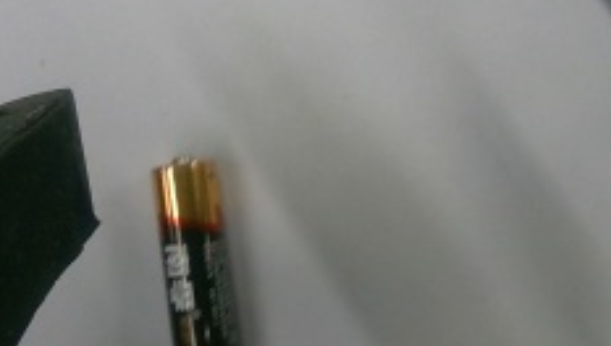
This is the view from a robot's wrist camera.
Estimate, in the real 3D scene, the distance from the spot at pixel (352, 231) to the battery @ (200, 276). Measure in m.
Around 0.035 meters
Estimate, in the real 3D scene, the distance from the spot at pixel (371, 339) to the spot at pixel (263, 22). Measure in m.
Around 0.078 meters
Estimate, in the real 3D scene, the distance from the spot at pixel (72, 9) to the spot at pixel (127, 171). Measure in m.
Around 0.041 meters
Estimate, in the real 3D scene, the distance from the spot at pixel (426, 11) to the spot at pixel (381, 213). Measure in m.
Around 0.049 meters
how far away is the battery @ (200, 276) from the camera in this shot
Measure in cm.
Around 12.2 centimeters
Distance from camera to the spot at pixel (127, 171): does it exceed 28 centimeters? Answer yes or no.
No
